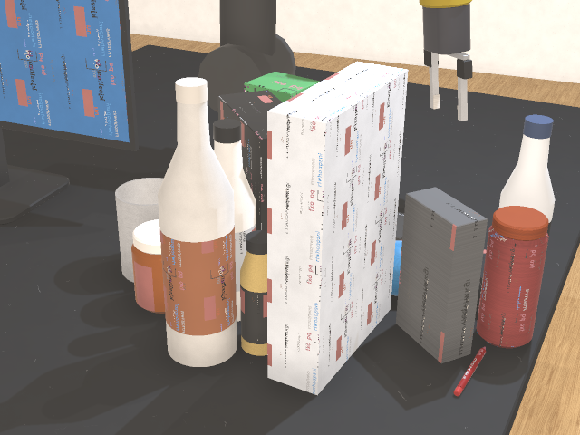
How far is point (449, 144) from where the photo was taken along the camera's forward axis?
1.487m

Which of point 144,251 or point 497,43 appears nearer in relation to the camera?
point 144,251

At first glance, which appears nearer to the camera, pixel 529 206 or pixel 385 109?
pixel 385 109

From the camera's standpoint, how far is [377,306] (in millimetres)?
959

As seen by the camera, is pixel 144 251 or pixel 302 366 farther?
pixel 144 251

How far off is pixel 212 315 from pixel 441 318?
240 millimetres

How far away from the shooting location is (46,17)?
110.7 cm

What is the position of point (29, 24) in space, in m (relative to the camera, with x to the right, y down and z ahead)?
(-0.345, -0.256, 1.122)

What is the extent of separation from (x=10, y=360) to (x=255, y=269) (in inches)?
11.13

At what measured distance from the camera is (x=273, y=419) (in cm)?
82.5

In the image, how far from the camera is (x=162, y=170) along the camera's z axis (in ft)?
4.494

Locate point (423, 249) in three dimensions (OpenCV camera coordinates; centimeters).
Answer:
(14.1, 3.4, 89.4)

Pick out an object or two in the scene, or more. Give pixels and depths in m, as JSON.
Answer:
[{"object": "box", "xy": [332, 219], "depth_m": 0.788}]

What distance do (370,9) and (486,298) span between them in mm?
3534

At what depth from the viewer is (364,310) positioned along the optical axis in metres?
0.924

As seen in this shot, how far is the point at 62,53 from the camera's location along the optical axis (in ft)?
3.677

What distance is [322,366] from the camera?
85.0cm

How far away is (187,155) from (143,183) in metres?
0.273
